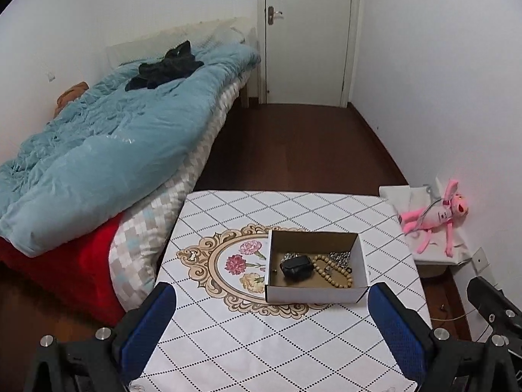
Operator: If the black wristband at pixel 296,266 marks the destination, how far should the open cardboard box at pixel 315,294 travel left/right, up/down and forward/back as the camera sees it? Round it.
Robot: Left by 3 centimeters, then up by 4 centimeters, then forward by 3 centimeters.
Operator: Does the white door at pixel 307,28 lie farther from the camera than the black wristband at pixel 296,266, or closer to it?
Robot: Farther.
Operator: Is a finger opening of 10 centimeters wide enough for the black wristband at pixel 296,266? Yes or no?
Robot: Yes.
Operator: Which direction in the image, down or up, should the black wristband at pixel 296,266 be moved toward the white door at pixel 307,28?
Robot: Up.
